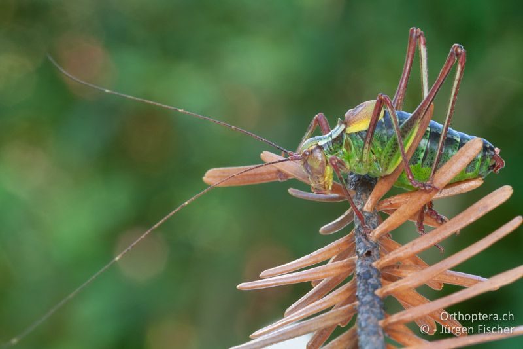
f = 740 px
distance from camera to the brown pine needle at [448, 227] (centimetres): 9.1
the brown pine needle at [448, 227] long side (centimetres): 1.9
